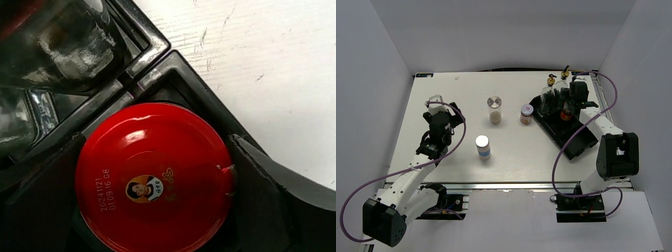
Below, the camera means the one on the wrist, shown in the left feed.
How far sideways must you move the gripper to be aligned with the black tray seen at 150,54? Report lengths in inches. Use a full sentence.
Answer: With respect to the gripper tips, the lateral displacement of the black tray seen at 150,54 is 0.2 inches left.
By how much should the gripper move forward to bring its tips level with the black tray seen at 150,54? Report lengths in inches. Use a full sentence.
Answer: In the pointing direction, the distance still to close between the jaws and the black tray seen at 150,54 is 2.3 inches.
